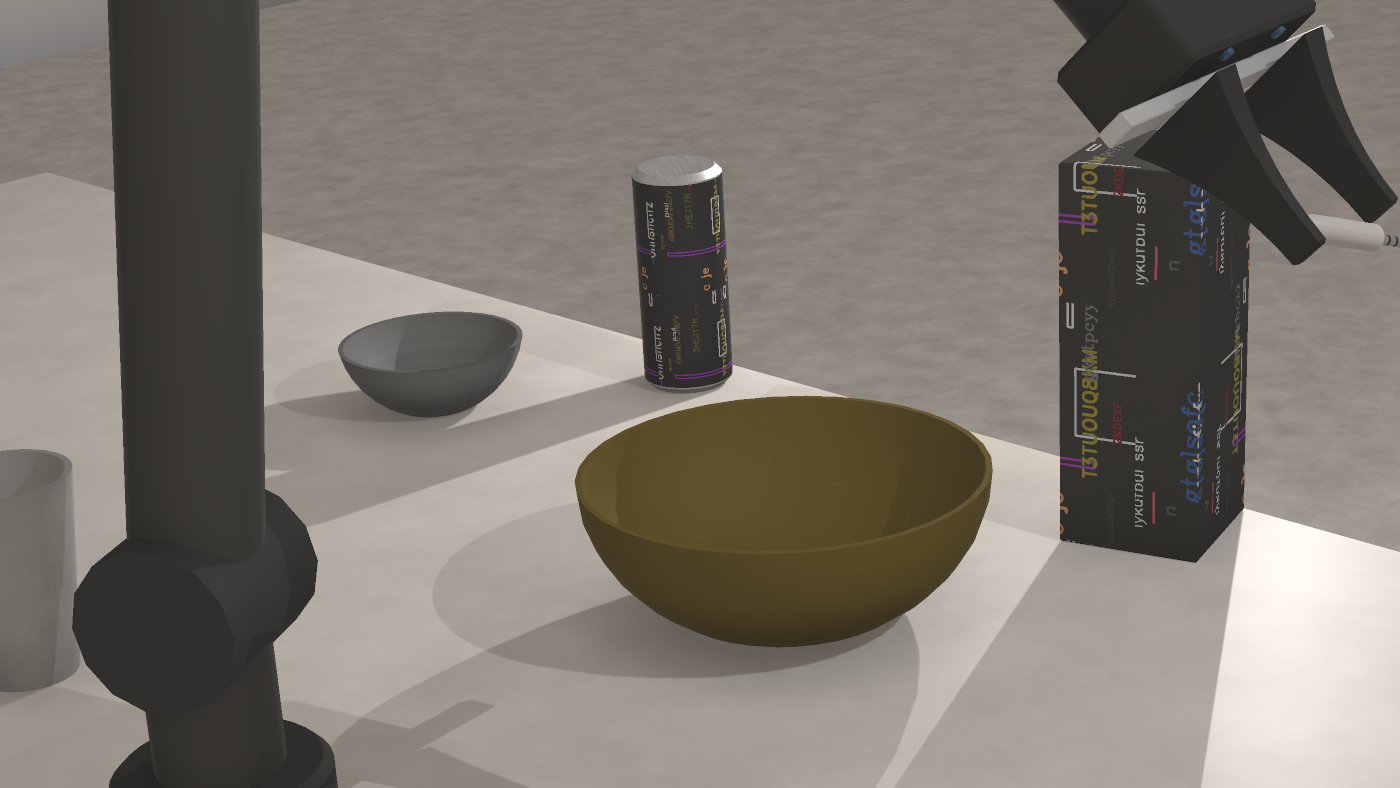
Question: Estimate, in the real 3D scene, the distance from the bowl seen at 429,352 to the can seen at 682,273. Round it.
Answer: 0.2 m

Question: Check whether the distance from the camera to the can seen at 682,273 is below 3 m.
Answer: yes

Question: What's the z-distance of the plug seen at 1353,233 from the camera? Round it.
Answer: 0.8 m

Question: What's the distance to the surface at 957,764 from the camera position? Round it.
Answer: 1.0 m

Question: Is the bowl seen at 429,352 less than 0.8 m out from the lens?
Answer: no

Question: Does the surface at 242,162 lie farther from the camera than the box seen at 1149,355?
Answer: no

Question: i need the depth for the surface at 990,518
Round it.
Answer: 1.3 m

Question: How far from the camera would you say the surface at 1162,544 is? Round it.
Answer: 1.2 m

